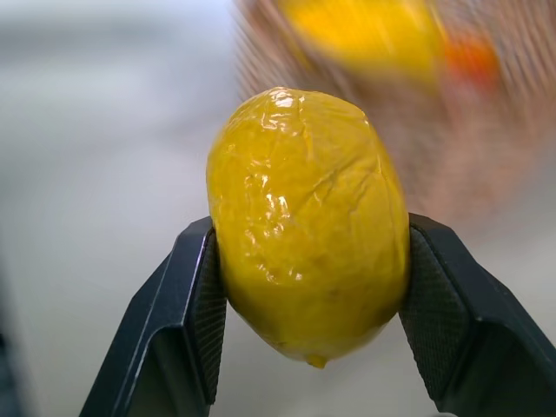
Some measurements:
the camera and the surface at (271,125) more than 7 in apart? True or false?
False.
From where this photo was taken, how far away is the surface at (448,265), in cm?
6.6
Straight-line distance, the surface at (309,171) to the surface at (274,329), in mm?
34
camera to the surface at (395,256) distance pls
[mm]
73
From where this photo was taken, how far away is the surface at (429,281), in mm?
70
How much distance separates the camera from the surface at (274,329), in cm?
7.3
